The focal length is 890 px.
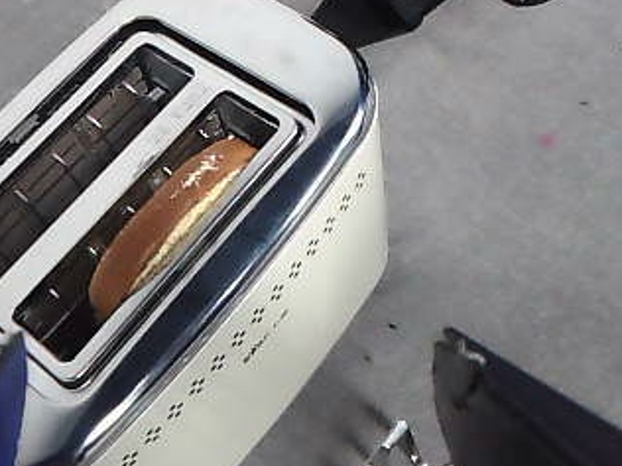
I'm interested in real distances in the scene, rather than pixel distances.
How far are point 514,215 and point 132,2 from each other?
0.27m

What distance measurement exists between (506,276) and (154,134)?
0.801 ft

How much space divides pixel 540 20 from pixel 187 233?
362 mm

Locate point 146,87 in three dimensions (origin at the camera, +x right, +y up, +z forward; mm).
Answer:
(-83, 74, 443)

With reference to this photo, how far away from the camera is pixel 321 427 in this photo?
1.686 ft

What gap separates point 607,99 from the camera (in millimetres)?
591

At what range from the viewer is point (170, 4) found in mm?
436

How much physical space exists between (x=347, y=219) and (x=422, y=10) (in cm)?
19.7

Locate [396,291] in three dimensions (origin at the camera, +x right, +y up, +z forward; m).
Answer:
(0.051, -0.035, 0.546)

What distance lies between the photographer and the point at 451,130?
595mm

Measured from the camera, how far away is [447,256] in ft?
1.82

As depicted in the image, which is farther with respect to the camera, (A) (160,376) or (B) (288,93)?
(B) (288,93)

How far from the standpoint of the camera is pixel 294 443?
1.678ft

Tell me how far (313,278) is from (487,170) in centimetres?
19.8

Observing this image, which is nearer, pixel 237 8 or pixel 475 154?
pixel 237 8

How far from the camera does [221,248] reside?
367mm

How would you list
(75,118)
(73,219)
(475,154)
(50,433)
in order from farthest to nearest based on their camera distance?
(475,154) → (75,118) → (73,219) → (50,433)

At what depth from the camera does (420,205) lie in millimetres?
572

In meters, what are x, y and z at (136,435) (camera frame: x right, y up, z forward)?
(-0.070, -0.081, 0.357)

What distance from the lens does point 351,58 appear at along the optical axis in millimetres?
407

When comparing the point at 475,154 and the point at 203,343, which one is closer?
the point at 203,343

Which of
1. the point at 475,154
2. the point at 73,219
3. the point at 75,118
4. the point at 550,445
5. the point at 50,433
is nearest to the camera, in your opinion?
the point at 550,445

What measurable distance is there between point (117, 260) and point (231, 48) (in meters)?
0.12
